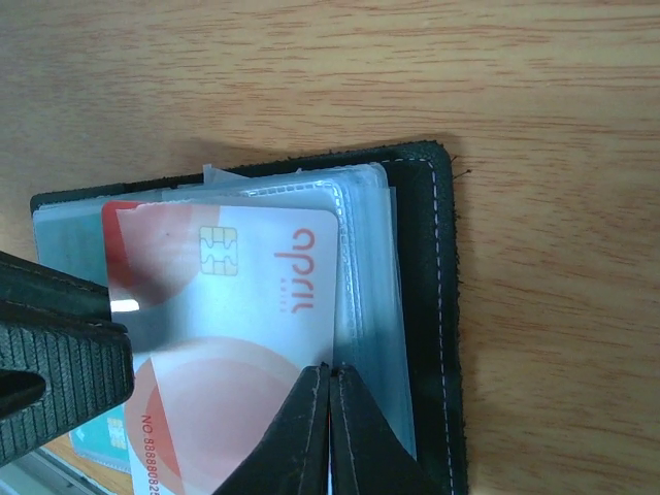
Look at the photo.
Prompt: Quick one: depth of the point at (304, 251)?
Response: 8.7 centimeters

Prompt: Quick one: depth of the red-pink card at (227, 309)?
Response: 9.3 centimeters

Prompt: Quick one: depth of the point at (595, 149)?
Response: 7.4 centimeters

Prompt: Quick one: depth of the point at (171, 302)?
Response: 9.6 centimeters

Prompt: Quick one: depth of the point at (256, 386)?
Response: 9.5 centimeters

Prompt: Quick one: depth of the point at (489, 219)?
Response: 8.4 centimeters

